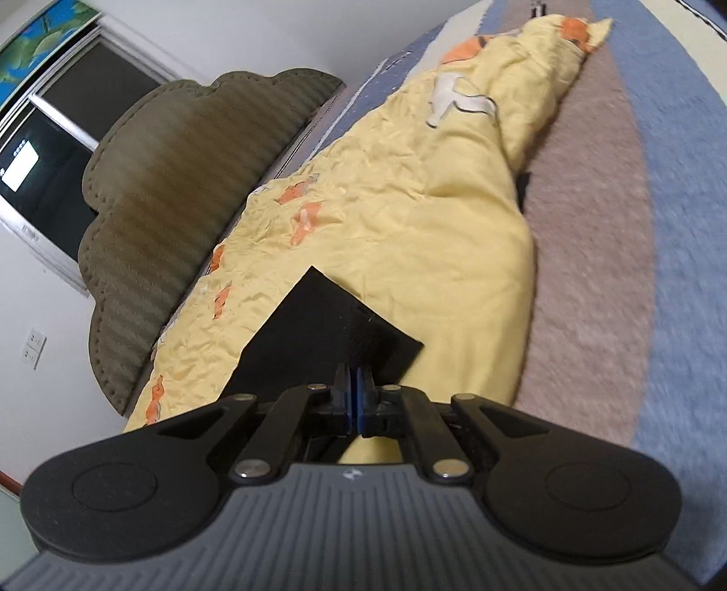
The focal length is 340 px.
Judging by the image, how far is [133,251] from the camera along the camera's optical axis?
4.092ft

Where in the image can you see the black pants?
[328, 336]

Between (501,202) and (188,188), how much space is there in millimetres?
1538

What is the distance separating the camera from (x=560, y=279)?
16.2cm

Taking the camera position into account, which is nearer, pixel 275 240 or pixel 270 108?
pixel 275 240

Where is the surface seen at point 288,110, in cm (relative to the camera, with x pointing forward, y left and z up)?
(167.8, 37.4, 102.1)

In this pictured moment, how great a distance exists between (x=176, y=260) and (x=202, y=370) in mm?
1150

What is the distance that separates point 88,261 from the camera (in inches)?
44.38

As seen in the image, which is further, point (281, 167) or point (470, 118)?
point (281, 167)

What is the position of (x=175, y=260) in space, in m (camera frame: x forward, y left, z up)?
(1.363, 0.806, 0.144)

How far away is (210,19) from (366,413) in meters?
2.302

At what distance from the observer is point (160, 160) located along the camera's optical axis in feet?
4.253

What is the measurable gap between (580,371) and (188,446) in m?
0.154

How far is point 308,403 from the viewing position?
0.302 feet

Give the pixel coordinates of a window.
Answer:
(58,150)

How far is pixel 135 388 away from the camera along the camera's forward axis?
124.5 cm

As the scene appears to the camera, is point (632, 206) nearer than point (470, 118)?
Yes

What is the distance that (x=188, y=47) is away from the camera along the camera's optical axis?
1354mm

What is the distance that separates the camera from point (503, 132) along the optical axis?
219 millimetres
